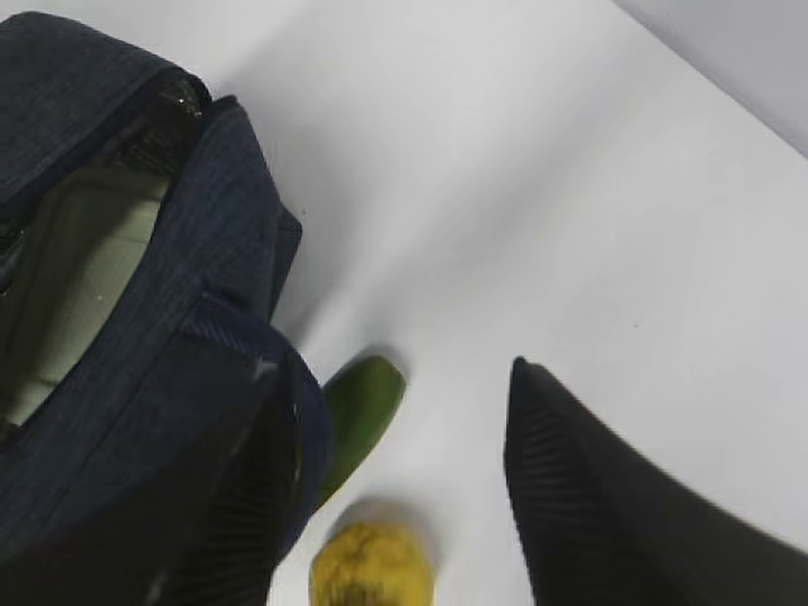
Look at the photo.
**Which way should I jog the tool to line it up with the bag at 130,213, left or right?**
left

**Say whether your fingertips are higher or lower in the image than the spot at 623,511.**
higher

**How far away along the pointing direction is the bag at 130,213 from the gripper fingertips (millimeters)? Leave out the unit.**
206

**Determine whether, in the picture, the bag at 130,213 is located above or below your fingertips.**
above

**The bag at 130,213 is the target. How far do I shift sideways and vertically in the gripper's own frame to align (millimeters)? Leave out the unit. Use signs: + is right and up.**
[-134, -27]

